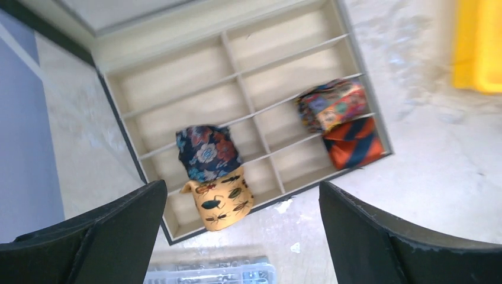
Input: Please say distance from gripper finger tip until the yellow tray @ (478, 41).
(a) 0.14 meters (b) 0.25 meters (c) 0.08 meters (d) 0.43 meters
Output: (d) 0.43 meters
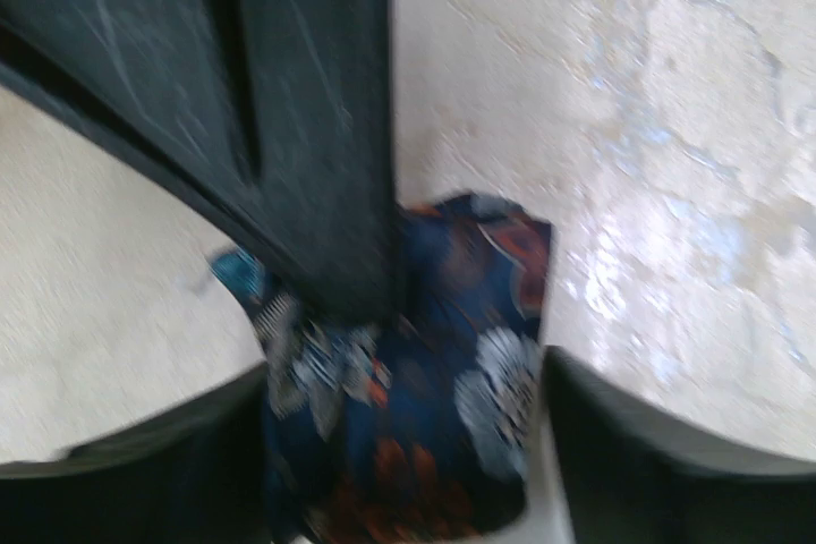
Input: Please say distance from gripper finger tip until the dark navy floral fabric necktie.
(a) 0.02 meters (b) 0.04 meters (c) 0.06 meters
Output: (c) 0.06 meters
